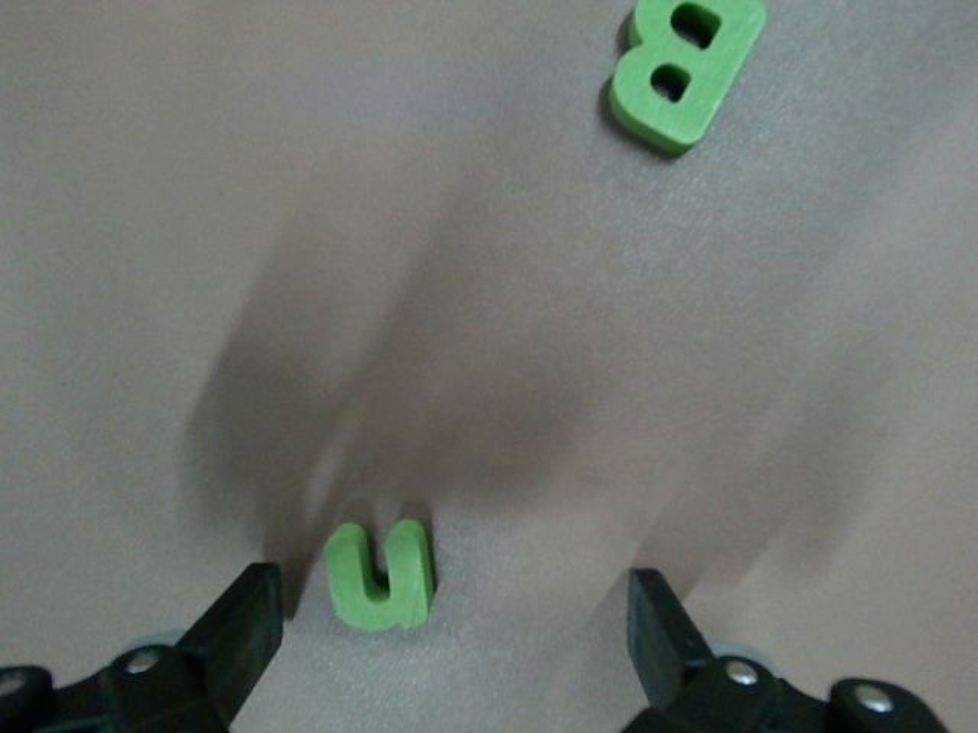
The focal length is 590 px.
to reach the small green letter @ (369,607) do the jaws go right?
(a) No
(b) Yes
(a)
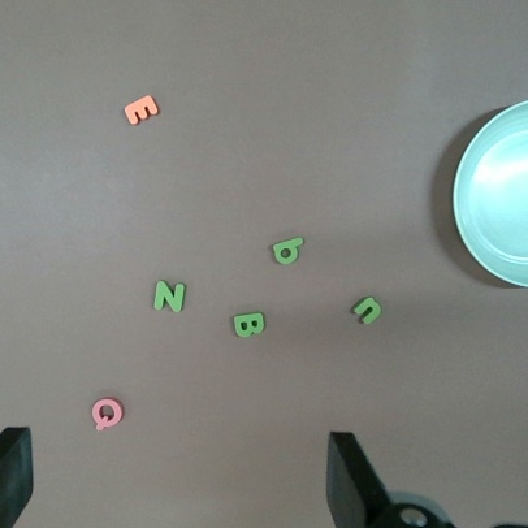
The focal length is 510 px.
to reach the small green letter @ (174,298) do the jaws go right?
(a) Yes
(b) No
(b)
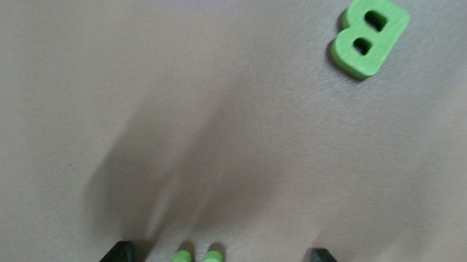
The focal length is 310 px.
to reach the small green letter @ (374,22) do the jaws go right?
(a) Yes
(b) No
(a)
